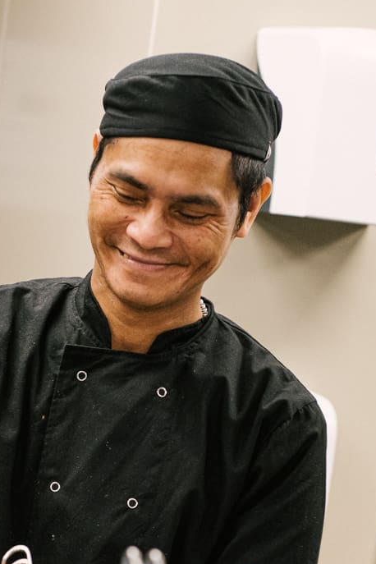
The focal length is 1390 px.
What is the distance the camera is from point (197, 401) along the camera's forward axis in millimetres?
1844

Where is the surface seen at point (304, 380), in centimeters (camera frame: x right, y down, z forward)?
(22, 18, 261)

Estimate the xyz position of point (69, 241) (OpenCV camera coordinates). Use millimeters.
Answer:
(-212, -72, 2491)

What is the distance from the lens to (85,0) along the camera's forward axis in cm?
261

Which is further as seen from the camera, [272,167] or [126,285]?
[272,167]

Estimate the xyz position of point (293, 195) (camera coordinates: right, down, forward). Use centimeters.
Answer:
(18, -14, 237)

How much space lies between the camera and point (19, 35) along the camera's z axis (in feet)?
9.75

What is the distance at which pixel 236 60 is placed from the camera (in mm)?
2422

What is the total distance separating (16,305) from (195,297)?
251mm

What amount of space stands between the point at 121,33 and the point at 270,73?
266mm

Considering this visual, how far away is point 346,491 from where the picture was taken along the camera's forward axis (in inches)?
105

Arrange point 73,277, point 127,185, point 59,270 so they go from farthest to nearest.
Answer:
point 59,270 > point 73,277 > point 127,185

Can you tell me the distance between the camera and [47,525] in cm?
179

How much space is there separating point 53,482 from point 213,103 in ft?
1.72

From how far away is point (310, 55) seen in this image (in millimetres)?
2349

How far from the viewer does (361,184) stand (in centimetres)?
238

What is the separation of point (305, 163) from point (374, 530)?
2.50ft

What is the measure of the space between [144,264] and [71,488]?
1.02ft

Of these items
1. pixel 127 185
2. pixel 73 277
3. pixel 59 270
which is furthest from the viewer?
pixel 59 270

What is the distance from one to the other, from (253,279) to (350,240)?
0.22 m

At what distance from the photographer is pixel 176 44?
2357 millimetres

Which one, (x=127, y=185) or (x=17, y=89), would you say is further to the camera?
(x=17, y=89)

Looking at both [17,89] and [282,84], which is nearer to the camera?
[282,84]
